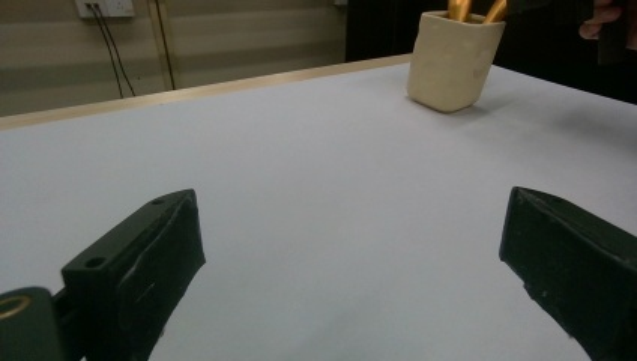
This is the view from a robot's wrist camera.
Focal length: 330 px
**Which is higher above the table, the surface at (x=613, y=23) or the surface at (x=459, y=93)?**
the surface at (x=613, y=23)

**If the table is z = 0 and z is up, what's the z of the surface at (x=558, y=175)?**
0.0 cm

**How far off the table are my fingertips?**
9.6 cm

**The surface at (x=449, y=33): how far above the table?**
9.5 cm

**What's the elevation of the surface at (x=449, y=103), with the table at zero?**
1.6 cm

